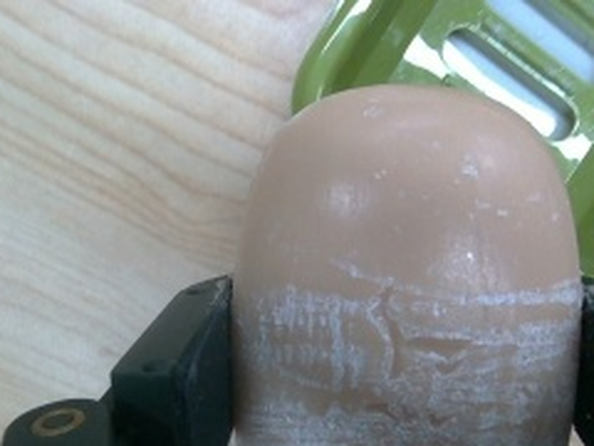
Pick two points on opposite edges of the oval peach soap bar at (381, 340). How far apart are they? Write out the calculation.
Physical size ≈ 5.4 cm
Edges: (236, 340), (577, 340)
Apparent size = 577 - 236 = 341 px
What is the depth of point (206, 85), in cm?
14.5
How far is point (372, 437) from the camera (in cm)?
7.7
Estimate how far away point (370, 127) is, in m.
0.077
